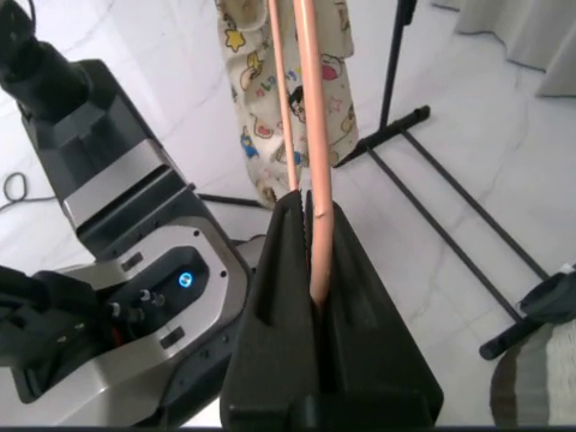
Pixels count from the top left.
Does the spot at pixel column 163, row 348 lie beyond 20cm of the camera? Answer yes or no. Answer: yes
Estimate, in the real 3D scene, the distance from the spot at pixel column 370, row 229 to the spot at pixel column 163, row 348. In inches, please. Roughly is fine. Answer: about 36in
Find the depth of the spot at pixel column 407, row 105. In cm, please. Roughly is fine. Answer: about 142cm
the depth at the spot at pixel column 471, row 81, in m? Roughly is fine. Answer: about 1.44m
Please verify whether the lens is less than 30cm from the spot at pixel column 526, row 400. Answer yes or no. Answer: no
